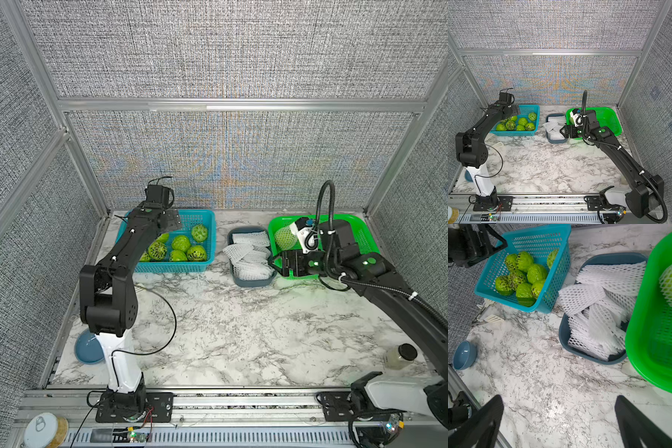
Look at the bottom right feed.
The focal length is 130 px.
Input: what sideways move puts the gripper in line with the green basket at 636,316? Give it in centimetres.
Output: right 13.0
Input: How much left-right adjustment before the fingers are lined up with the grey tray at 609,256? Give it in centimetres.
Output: right 11.9
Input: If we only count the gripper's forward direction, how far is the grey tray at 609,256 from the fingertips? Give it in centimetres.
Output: 29.7
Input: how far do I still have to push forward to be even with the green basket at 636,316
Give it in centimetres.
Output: 14.4
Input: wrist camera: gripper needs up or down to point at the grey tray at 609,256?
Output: up
